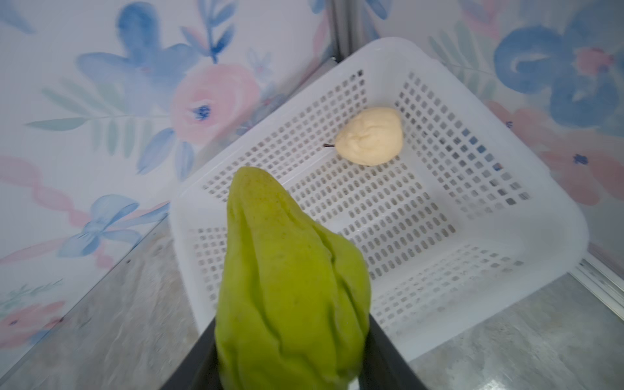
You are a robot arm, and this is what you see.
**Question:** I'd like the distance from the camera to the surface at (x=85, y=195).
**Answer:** About 32.0 cm.

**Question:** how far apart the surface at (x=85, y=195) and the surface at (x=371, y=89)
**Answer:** They're about 43.8 cm apart.

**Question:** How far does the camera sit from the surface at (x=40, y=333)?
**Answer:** Depth: 44.1 cm.

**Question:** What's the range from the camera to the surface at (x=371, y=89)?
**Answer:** I'd estimate 30.3 cm.

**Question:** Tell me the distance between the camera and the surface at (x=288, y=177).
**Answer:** Its depth is about 36.2 cm.

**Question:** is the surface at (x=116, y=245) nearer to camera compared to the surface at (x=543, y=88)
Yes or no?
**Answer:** No

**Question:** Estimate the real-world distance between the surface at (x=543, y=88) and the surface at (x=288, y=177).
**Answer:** Looks like 29.4 cm.

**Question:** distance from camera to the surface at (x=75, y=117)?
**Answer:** It's roughly 25.2 cm from the lens.

